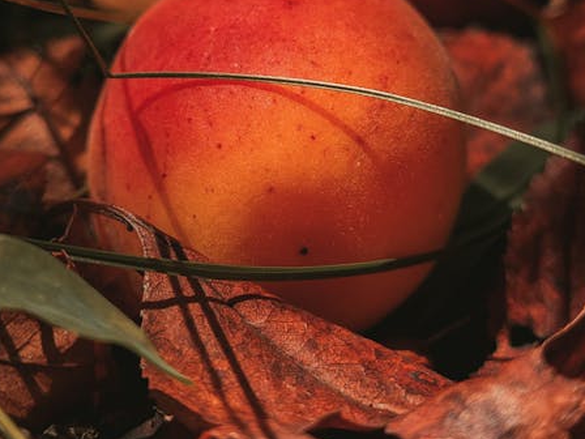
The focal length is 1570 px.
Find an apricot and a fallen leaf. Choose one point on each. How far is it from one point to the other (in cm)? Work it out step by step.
Apricot: at (285, 132), depth ≈ 18.0 cm
Fallen leaf: at (270, 369), depth ≈ 17.7 cm
Gap in the image plane ≈ 2.7 cm
Depth gap = 18.0 - 17.7 = 0.3 cm
Total distance = √(gap in the image plane² + depth gap²) = √(2.7² + 0.3²) = 2.7 cm
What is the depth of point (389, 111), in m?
0.18
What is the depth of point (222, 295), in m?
0.18
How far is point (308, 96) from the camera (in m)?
0.18
